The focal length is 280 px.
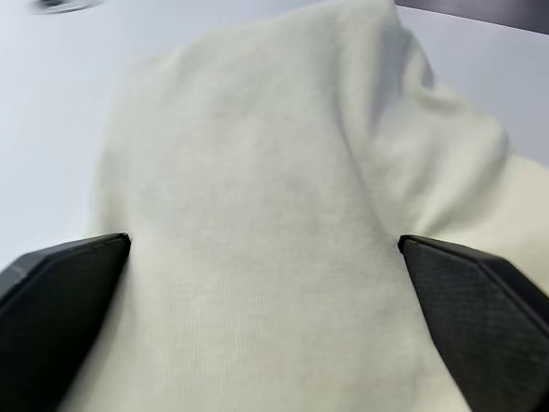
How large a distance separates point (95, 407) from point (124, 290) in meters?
0.032

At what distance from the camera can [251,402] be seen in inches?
2.59

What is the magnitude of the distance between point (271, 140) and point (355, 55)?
6.5cm

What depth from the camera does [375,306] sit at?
3.25 inches

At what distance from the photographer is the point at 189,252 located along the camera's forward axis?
88mm

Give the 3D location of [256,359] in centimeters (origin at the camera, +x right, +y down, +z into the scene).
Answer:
(-0.5, 4.1, 7.2)

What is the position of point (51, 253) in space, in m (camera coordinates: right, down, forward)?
(-0.054, 0.012, 0.067)

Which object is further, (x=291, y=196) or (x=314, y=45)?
(x=314, y=45)

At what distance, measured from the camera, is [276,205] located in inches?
3.72

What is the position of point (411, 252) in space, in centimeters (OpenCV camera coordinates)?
(4.4, 1.5, 9.0)

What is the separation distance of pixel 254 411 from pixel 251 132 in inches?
3.53

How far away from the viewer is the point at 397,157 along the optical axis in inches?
4.83

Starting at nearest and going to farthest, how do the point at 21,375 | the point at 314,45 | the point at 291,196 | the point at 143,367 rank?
the point at 21,375, the point at 143,367, the point at 291,196, the point at 314,45

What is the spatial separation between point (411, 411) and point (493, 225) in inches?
2.88

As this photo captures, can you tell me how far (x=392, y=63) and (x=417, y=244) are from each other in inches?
3.84

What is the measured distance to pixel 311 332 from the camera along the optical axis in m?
0.077

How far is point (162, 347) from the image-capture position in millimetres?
74

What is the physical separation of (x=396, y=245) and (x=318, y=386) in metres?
0.055

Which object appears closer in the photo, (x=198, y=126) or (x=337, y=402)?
(x=337, y=402)

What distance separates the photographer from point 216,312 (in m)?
0.077

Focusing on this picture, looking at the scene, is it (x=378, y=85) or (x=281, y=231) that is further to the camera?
(x=378, y=85)

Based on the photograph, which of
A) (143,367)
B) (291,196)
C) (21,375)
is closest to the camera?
(21,375)

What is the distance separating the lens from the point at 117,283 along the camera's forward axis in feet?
0.291
